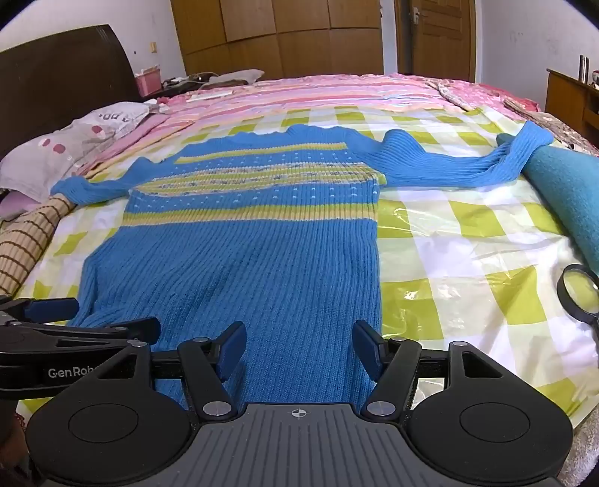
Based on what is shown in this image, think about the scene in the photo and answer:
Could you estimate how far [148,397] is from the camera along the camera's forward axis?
54 mm

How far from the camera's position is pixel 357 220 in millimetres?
264

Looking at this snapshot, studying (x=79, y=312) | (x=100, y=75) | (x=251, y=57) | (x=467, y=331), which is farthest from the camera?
(x=251, y=57)

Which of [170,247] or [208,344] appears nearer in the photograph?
[208,344]

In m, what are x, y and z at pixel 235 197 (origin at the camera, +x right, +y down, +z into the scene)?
(-0.074, -0.070, 0.311)

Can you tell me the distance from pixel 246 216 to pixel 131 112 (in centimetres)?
82.2

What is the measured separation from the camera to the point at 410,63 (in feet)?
7.042

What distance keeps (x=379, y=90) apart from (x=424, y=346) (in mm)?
858

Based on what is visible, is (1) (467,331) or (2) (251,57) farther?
(2) (251,57)

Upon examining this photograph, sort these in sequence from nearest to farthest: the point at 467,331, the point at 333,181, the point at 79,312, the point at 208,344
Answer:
the point at 208,344, the point at 467,331, the point at 79,312, the point at 333,181

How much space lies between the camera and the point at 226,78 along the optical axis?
4.377 feet

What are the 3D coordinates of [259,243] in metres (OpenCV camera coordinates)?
(-0.037, -0.014, 0.252)

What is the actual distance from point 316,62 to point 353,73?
32.2cm

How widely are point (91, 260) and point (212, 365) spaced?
0.943 feet

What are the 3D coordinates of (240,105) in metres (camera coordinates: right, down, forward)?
(-0.192, -0.490, 0.788)

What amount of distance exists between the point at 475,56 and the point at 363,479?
3.476 metres

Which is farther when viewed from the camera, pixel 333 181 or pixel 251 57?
pixel 251 57

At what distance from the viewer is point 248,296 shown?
8.28 inches

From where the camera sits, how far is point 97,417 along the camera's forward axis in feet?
0.140

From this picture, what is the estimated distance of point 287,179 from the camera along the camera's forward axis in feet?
1.091

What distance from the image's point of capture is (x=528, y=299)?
0.573 feet

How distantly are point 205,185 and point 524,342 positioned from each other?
15.54 inches

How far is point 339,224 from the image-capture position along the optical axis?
10.27 inches
